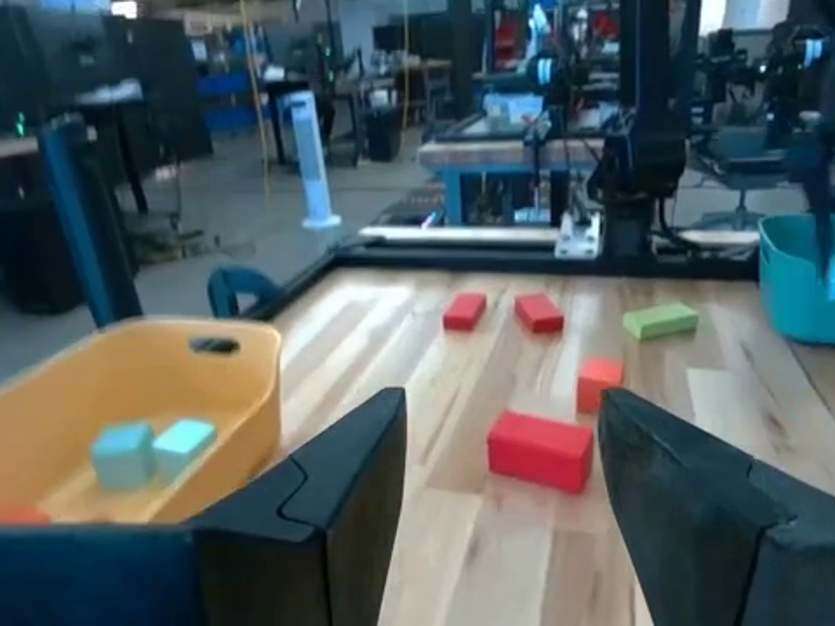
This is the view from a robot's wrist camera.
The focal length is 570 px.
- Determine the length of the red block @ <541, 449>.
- roughly 6.3 centimetres
